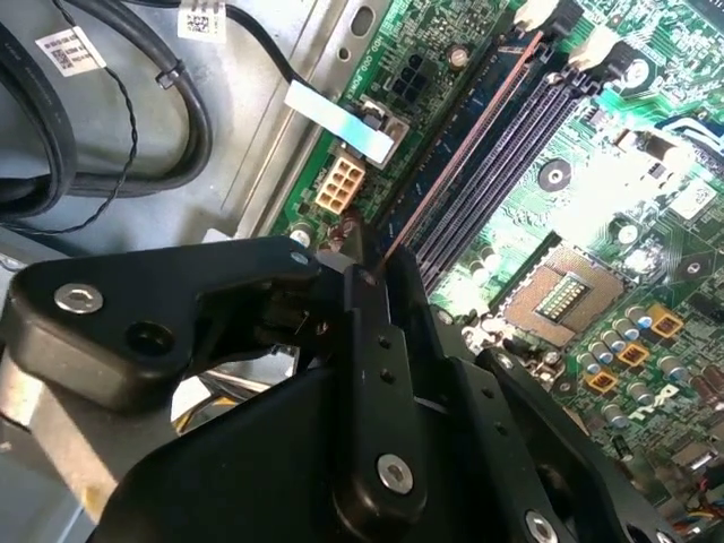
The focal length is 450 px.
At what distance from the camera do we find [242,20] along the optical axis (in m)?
0.14

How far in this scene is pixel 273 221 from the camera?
17.4cm

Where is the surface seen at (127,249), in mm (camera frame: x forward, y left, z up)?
(191, 100, 9)

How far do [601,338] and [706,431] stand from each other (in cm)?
9.0

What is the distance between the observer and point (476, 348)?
0.20 metres

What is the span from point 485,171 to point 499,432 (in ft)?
0.33

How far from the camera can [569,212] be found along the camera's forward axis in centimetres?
16.9

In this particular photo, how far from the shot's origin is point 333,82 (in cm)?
15.6

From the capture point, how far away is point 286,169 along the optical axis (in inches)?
6.71

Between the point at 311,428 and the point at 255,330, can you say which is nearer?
the point at 311,428

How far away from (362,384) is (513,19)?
12.2cm

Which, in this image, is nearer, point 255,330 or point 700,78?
point 255,330

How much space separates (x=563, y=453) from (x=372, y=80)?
120mm

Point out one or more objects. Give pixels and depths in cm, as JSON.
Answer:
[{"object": "ram", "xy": [453, 158], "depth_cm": 12.5}]

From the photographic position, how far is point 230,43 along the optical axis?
15.4 centimetres

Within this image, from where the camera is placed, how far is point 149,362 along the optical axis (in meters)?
0.06

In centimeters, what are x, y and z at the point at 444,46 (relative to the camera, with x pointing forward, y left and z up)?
(14.0, -2.6, 7.1)
